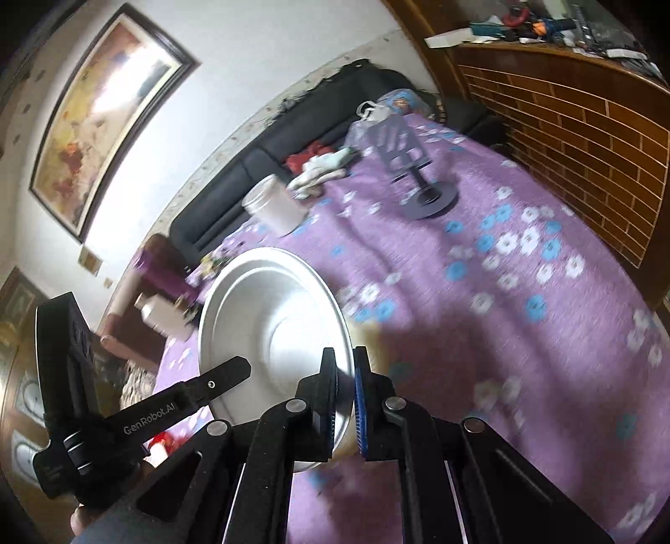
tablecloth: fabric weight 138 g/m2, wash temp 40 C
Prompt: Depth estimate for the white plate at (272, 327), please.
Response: Its depth is about 17.5 centimeters.

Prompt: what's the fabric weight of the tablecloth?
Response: 138 g/m2

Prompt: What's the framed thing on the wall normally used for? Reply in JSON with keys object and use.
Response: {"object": "framed picture", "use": "decorating a wall"}

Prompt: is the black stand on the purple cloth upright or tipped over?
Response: The black stand is upright on its round base.

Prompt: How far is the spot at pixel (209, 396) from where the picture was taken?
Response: About 14.1 centimeters.

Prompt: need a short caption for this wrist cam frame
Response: Gripper at a cluttered floral-covered table

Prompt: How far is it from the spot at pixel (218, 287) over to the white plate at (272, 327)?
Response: ~4.7 centimeters

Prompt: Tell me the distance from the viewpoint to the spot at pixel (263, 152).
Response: It's about 129.1 centimeters away.

